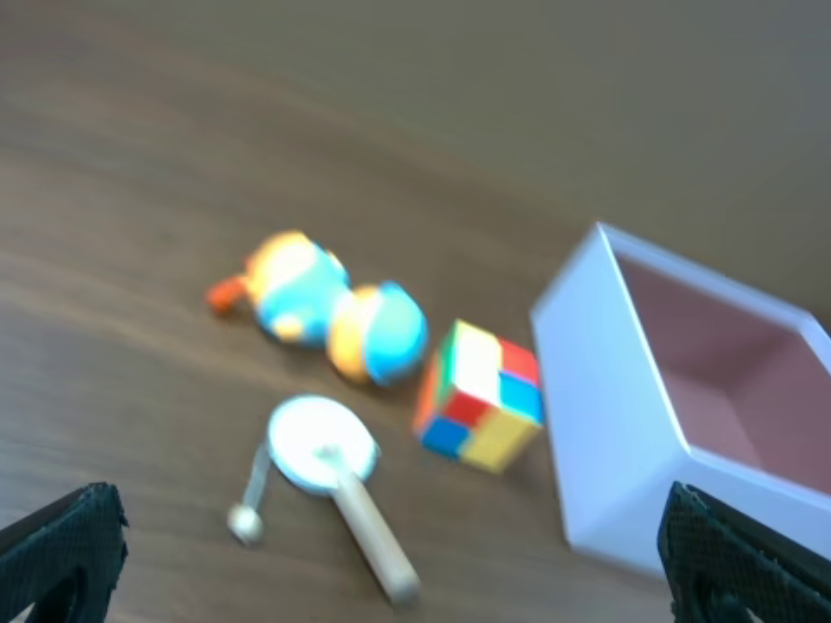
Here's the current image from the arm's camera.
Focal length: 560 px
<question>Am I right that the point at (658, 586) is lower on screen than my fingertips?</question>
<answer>Yes.</answer>
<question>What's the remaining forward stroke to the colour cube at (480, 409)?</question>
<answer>Approximately 0.164 m.</answer>
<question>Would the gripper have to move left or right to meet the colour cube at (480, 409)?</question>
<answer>Right.</answer>
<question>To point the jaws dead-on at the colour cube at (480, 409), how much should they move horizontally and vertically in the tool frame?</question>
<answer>Right by 0.044 m, then down by 0.097 m.</answer>
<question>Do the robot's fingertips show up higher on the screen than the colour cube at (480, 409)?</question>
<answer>No.</answer>
